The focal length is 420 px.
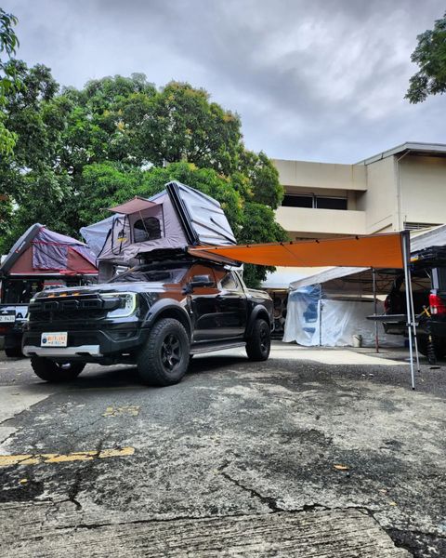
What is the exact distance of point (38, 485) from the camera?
2.47 metres

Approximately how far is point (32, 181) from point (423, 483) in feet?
39.0

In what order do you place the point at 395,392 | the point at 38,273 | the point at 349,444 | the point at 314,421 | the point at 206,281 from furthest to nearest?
the point at 38,273
the point at 206,281
the point at 395,392
the point at 314,421
the point at 349,444

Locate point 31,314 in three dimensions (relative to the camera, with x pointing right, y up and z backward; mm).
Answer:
(-2382, -444, -5273)

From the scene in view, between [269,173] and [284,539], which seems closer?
[284,539]

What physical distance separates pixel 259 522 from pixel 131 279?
15.4ft

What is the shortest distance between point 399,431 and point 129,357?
115 inches

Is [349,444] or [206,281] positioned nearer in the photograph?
[349,444]

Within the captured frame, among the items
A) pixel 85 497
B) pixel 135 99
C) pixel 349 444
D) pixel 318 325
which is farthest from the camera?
pixel 135 99

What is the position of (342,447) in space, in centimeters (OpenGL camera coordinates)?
(87, -123, -309)

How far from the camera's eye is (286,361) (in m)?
8.01

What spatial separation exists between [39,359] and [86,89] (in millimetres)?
19561

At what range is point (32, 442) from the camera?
10.6ft

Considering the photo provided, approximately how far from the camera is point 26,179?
11633 mm

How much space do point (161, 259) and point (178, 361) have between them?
2280mm

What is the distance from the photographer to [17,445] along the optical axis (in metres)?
3.18

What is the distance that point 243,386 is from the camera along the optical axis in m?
5.23

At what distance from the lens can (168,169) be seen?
14312 mm

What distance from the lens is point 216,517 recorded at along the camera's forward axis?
83.0 inches

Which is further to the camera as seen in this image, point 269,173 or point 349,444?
point 269,173

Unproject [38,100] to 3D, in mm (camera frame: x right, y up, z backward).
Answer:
(-4801, 4631, -11055)

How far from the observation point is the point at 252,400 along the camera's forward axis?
4488mm

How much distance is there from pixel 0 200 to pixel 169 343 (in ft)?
29.8
